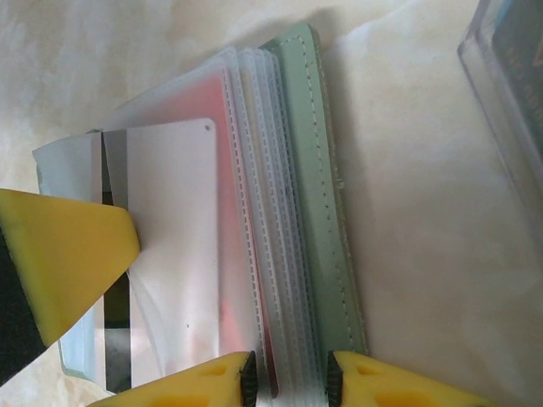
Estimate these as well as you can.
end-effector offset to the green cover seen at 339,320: Right: 1.2 cm / up: 1.2 cm / forward: 0.5 cm.
